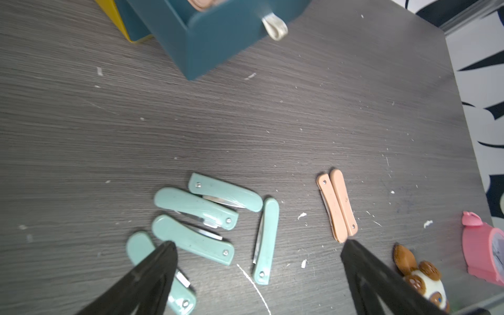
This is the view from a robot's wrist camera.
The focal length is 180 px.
If the right side of the image is trimmed away right up to the gripper, is the mint-teal knives removed?
[A] no
[B] yes
-> [A] no
In an image editor, if I drag the mint-teal knives horizontally until it overlaps the gripper, which direction, right or left, do I drag?
[A] right
[B] left
-> [A] right
